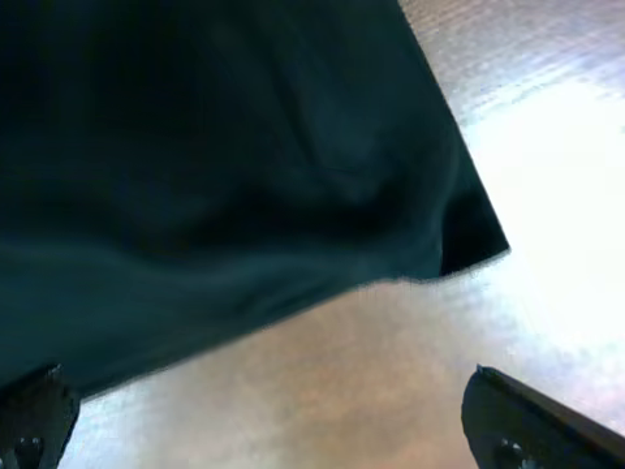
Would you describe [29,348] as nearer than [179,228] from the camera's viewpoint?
No

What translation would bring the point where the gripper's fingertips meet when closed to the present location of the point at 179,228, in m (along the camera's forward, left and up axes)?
(0.059, 0.040, 0.037)

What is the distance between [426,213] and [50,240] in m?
0.141

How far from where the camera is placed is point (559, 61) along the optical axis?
13.9 cm

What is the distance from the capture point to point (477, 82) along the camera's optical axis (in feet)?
0.462

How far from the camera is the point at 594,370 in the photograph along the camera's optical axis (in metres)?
0.201

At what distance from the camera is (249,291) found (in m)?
0.165

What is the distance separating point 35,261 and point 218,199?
0.081 metres

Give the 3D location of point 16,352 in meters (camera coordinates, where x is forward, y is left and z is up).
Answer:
(0.179, 0.135, -0.054)

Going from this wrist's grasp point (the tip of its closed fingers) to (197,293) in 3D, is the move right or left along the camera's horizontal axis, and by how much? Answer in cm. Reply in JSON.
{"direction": "left", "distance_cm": 3.6}

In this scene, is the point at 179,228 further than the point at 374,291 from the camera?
No

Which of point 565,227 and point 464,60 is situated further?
point 565,227

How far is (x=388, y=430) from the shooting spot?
21.4cm

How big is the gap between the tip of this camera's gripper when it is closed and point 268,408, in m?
0.121

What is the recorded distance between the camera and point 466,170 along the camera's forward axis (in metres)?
0.151

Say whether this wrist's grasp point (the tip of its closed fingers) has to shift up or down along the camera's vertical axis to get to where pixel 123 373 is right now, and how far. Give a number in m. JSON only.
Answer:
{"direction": "down", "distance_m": 0.030}

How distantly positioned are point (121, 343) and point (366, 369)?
11.0cm

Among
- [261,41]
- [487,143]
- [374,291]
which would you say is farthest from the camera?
[374,291]

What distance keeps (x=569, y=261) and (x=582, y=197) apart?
1.05 inches

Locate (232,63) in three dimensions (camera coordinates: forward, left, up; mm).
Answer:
(131, 25, 54)

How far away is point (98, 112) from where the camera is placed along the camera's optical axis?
0.135 metres

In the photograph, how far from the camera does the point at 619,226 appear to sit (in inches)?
6.59

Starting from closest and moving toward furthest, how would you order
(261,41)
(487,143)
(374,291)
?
(261,41) → (487,143) → (374,291)

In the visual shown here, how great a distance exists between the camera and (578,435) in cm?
6.8

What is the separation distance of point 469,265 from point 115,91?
135 mm

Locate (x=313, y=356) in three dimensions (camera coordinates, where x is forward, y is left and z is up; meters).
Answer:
(0.190, 0.000, -0.054)

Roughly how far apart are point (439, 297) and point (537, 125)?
0.073 meters
